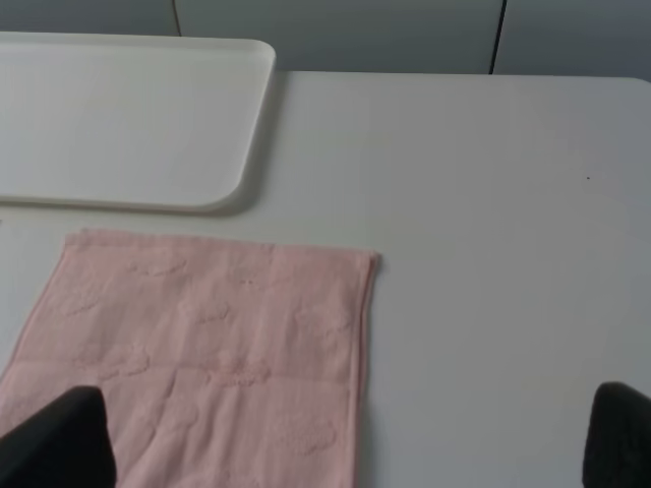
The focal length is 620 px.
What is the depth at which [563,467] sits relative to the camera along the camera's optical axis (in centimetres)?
37.5

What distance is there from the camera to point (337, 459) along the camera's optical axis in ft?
1.23

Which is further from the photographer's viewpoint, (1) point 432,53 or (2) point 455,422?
(1) point 432,53

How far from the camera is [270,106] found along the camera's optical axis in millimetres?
600

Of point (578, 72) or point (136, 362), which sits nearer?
point (136, 362)

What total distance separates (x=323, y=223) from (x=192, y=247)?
0.11 metres

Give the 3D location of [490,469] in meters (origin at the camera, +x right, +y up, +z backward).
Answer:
(0.097, -0.134, -0.374)

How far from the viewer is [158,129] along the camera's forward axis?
58.3cm

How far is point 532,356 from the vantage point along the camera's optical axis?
42.3cm

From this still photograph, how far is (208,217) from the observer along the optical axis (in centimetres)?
50.8

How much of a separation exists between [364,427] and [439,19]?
46.8 cm

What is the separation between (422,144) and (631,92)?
228mm

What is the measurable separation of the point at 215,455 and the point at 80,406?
27.7 cm

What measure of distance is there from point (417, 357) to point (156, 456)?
17.8 centimetres

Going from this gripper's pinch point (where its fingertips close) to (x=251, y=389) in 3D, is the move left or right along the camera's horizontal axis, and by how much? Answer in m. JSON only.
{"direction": "left", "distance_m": 0.053}

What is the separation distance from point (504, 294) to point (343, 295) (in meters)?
0.12

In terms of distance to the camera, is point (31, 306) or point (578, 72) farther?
point (578, 72)

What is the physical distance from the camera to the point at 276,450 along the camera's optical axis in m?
0.38

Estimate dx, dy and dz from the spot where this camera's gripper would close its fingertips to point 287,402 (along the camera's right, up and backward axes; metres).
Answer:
(-0.029, -0.070, -0.277)

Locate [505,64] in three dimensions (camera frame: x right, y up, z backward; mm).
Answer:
(199, 205, -704)

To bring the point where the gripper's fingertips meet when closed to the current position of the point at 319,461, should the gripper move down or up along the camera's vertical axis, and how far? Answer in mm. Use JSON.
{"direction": "down", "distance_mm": 99}

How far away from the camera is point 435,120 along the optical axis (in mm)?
587

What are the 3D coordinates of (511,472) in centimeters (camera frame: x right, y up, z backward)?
(10.9, -13.5, -37.3)

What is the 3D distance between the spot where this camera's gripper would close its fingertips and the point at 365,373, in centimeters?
29.9

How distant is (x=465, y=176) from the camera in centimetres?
53.8
